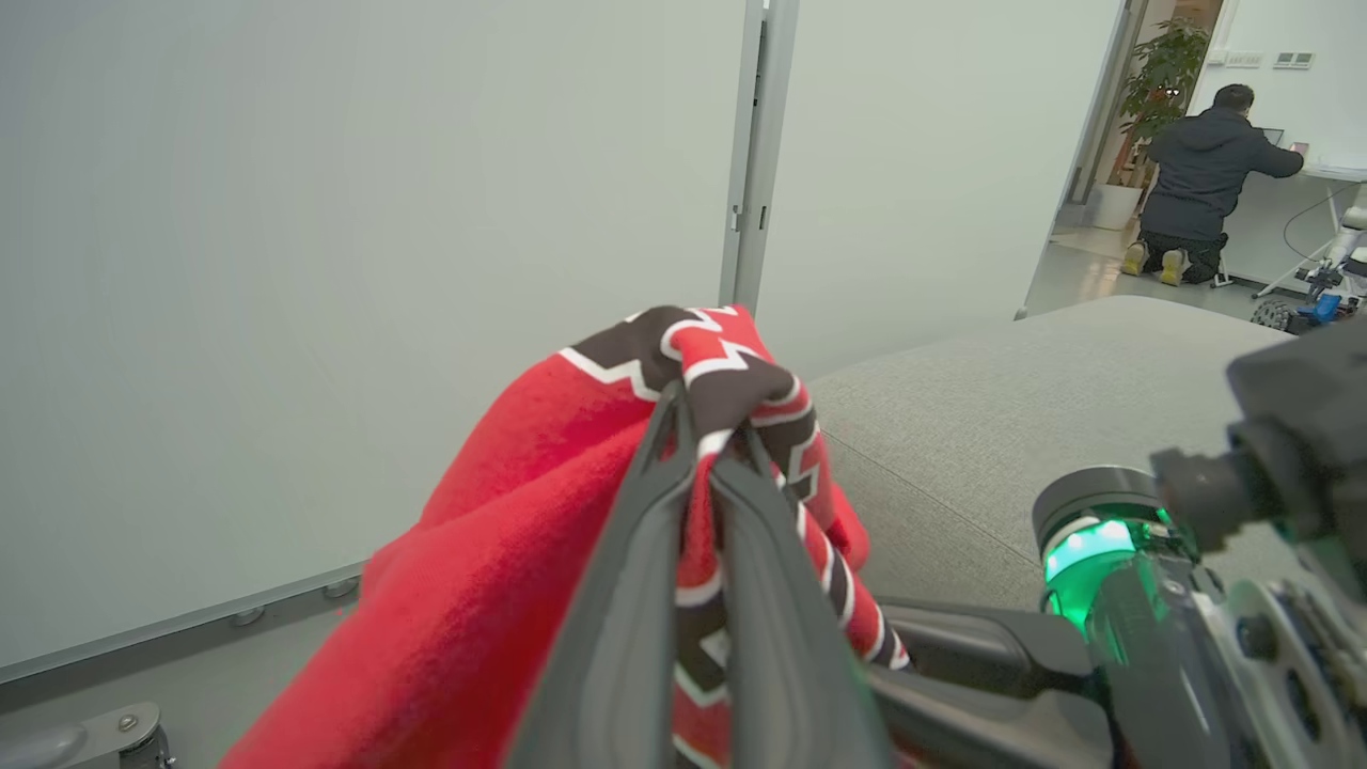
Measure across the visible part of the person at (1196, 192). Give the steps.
Actual size ≈ 99.7 cm
Edge pixels: (1131, 275), (1250, 124)
Size in the image = √((1250 - 1131)² + (275 - 124)²) = 192 px
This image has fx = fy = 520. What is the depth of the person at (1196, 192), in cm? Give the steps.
Distance from the camera = focal length × actual size / size in the image = 520 × 99.7 / 192 = 270.0 cm
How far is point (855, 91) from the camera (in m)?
0.783
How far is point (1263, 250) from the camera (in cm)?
292.2
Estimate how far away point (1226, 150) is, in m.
2.580
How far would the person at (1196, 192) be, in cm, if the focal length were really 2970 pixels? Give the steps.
Distance from the camera = focal length × actual size / size in the image = 2970 × 99.7 / 192 = 1542.2 cm
